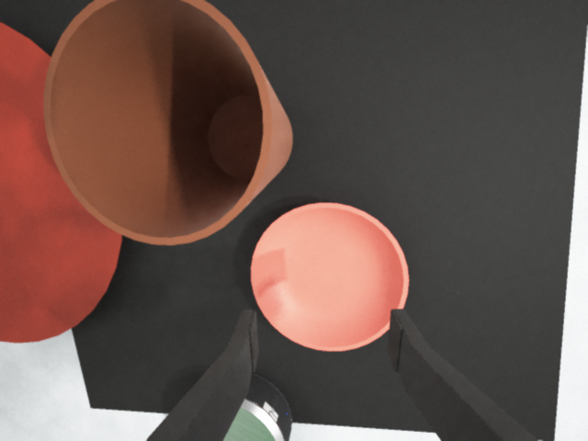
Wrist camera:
Camera distance of the can near (262, 414) in inches? Answer: 9.0
Camera distance of the cup near (162, 118) in inches? Answer: 7.0
Camera distance of the spot at pixel (527, 333) in inches? Answer: 8.5
Camera distance of the bowl near (329, 277) in inches? Answer: 9.0
Camera distance of the spot at pixel (332, 39) in inches? Answer: 7.9
Camera distance of the spot at pixel (304, 4) in inches? Answer: 7.8
Quick one: the spot at pixel (147, 278) nearer the lens than the spot at pixel (394, 105)? Answer: No
Depth reading at the spot at pixel (256, 219) in inches? Answer: 9.2
